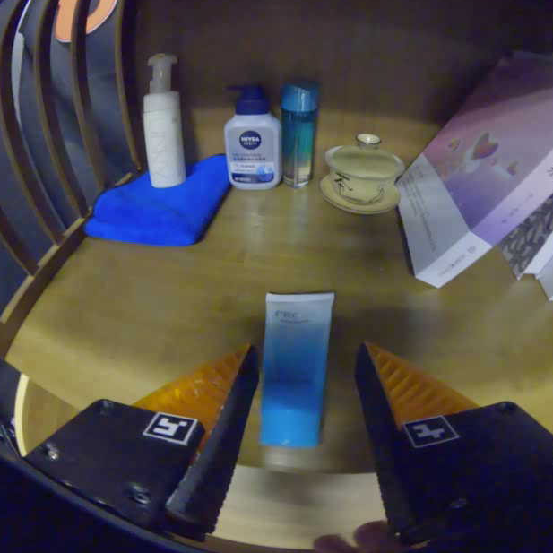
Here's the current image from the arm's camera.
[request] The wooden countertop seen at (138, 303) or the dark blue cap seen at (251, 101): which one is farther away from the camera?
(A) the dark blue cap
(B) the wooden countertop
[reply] (A) the dark blue cap
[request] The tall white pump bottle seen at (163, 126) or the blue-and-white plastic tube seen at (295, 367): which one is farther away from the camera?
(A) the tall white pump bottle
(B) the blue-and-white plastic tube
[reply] (A) the tall white pump bottle
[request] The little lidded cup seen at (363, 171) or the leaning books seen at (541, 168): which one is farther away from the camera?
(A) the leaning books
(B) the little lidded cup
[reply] (B) the little lidded cup
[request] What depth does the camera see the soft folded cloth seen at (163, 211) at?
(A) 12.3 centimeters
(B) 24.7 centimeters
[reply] (B) 24.7 centimeters
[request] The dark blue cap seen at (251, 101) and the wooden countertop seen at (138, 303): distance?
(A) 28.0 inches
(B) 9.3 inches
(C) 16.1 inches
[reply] (B) 9.3 inches
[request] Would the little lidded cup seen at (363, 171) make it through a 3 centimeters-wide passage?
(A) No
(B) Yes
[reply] (A) No
